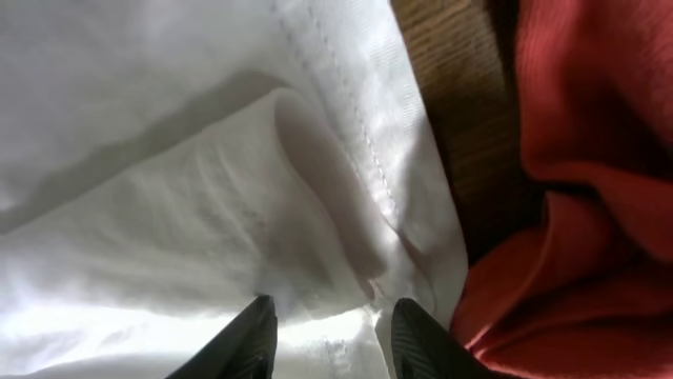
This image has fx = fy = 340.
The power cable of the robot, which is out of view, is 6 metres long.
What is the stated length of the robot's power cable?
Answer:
The robot's power cable is 6 metres long.
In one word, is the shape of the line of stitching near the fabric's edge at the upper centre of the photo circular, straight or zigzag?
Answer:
Straight
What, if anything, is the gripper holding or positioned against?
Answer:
The gripper is positioned at the edge of the folded white cloth.
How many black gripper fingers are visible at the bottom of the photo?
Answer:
Two gripper fingers
What's the camera's distance to the layered white cloth at x=157, y=158? No need to be exact.
Answer:
The camera is 0.09m from the layered white cloth at x=157, y=158.
